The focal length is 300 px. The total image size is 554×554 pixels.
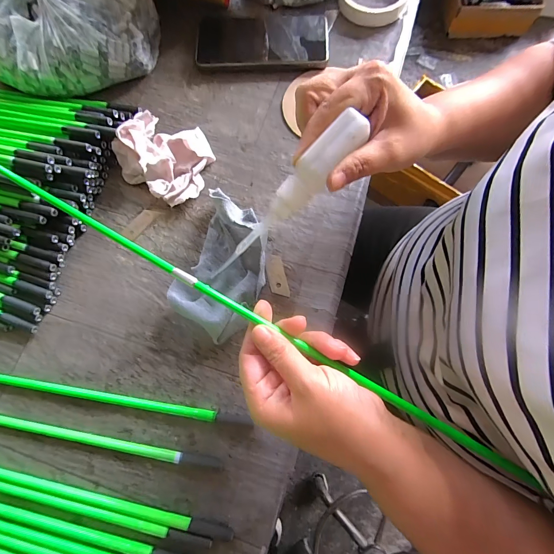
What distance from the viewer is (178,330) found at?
0.297 metres

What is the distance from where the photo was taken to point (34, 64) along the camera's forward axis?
1.078 ft

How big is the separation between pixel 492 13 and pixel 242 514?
1744 mm

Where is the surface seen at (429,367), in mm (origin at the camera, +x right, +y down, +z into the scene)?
(139, 83, 274)

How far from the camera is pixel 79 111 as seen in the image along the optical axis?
0.338 meters

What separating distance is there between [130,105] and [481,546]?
507 millimetres

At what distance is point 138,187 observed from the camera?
33.9 centimetres

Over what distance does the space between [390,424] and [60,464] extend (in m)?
0.291

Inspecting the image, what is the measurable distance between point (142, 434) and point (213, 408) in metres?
0.070

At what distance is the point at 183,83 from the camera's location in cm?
37.6

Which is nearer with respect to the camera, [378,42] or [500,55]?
[378,42]

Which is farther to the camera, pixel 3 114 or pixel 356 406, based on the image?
pixel 3 114

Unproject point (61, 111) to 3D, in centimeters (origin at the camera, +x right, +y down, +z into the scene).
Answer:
(-24.3, -18.7, 33.9)

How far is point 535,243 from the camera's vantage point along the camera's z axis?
0.588 feet

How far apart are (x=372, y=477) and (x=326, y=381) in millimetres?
59

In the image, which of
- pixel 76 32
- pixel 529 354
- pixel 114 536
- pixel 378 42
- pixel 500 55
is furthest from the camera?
pixel 500 55

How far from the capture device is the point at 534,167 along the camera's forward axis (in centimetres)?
18.4

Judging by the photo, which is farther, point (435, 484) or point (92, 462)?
point (92, 462)

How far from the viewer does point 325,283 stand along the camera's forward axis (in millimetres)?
304

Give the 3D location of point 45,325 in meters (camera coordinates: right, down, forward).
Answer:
(-0.236, 0.050, 0.307)

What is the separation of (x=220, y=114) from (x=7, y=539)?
1.516 ft

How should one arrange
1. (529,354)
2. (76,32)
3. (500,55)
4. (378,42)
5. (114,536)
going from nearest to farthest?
1. (529,354)
2. (114,536)
3. (76,32)
4. (378,42)
5. (500,55)

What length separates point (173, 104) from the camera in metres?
0.369
